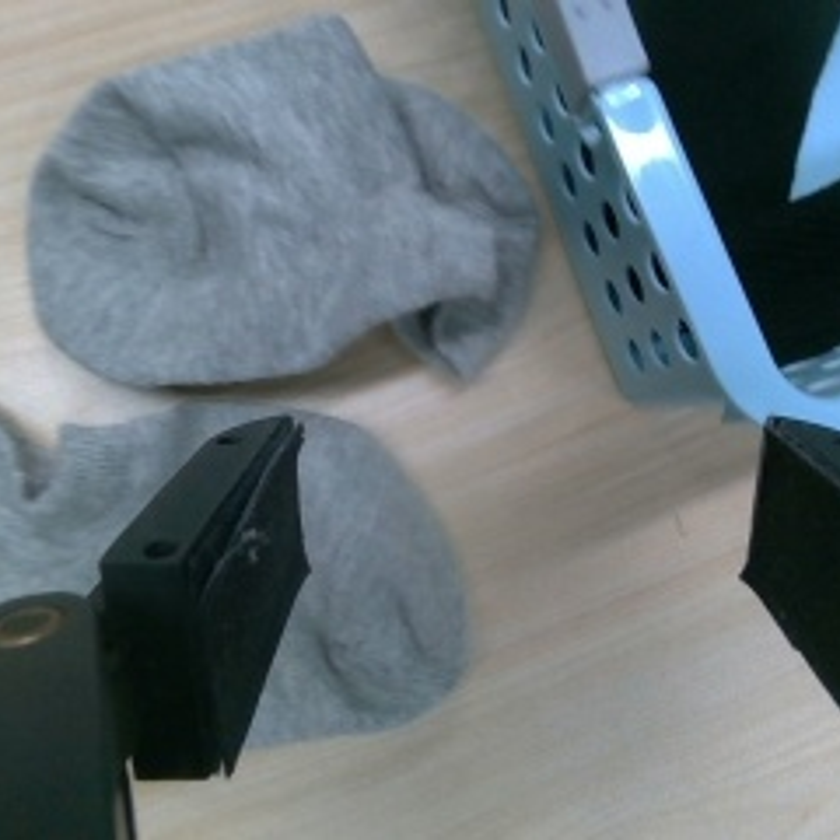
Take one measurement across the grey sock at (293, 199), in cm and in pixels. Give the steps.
True size ~ 12.3 cm
Opposite edges: (31, 207), (528, 193)
Size in the image = sqrt((528 - 31)**2 + (207 - 193)**2) = 497 px
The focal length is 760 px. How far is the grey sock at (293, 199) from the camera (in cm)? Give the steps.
Distance = focal length * true size / size in the image = 760 * 12.3 / 497 = 18.8 cm
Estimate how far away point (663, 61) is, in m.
0.20
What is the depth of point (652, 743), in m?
0.20
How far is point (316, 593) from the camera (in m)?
0.19
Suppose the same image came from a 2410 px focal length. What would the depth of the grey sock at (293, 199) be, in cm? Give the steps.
Distance = focal length * true size / size in the image = 2410 * 12.3 / 497 = 59.6 cm
